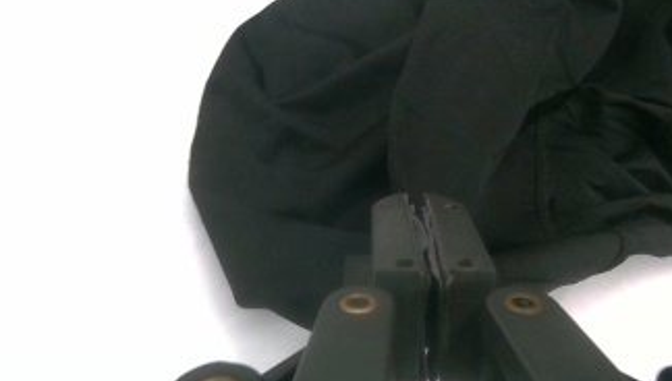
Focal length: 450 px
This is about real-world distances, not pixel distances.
- straight-line distance the spot at (351, 311) to the spot at (175, 23): 163mm
- which nearer the spot at (519, 348) or the spot at (272, 237): the spot at (519, 348)
- the spot at (175, 23) z distance from camera: 190mm
- the spot at (351, 311) or the spot at (32, 83) nearer camera: the spot at (351, 311)
- depth reading for the spot at (449, 319): 75mm
- the spot at (569, 203) camera range: 192mm
